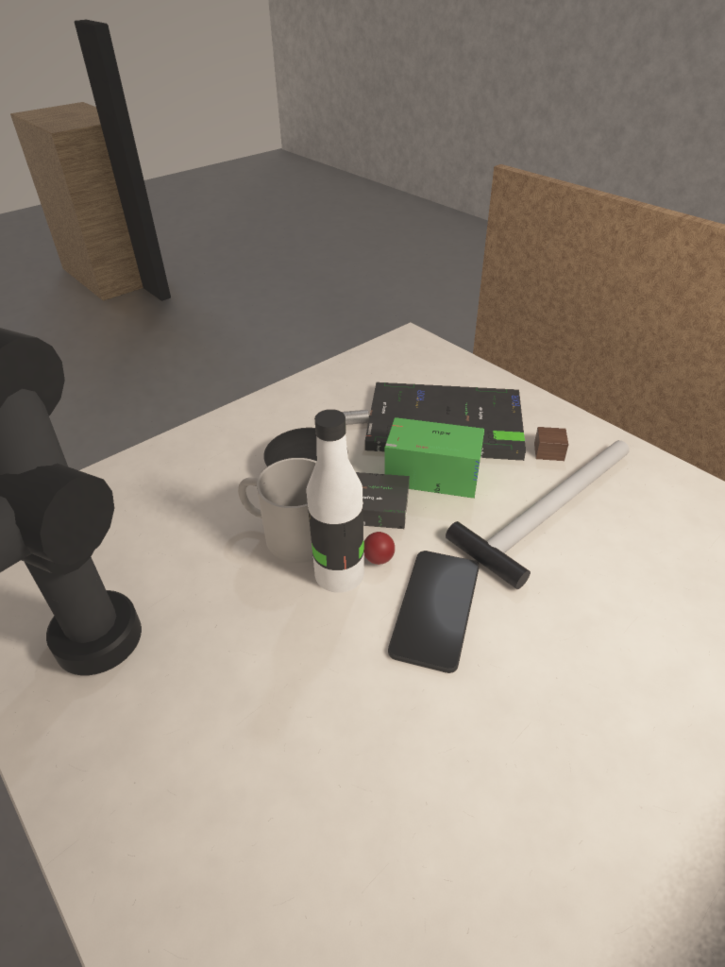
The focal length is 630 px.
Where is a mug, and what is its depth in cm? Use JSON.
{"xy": [281, 519], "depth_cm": 73.6}
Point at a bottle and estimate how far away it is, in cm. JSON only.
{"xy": [335, 508], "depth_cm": 65.5}
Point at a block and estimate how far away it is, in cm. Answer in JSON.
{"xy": [550, 444], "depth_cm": 90.2}
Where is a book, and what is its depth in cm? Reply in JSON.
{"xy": [452, 410], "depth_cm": 98.7}
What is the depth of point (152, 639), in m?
0.70
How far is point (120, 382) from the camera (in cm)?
268.3
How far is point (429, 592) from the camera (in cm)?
73.5
